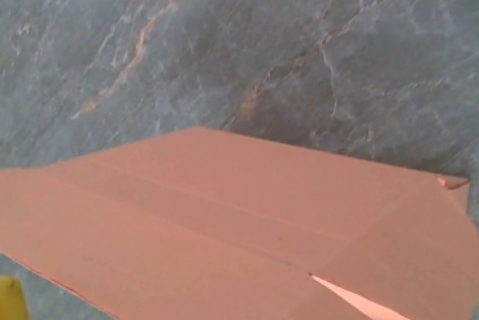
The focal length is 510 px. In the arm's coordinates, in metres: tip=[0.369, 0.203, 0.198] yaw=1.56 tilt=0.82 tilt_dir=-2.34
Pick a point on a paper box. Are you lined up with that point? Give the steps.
Paper box: at (308, 275)
Going straight down, the gripper lands at: (462, 221)
Gap right in the picture ≈ -0.022 m
Gap up in the picture ≈ -0.008 m
Picture right, in the arm's axes = (cos(yaw), sin(yaw)) = (cos(1.56), sin(1.56)) = (0.011, 1.000)
Picture up, in the arm's axes = (-sin(yaw), cos(yaw)) = (-1.000, 0.011)
Move = gap right · picture right + gap up · picture up = -0.022 · (0.011, 1.000) + (-0.008) · (-1.000, 0.011) = (0.008, -0.022) m
Goal = tip + move = (0.369, 0.203) + (0.008, -0.022) = (0.377, 0.181) m
Distance to move = √(0.008² + (-0.022)²) = 0.023 m
Lined up (within 0.02 m)? 0.023 ≥ 0.02, so no
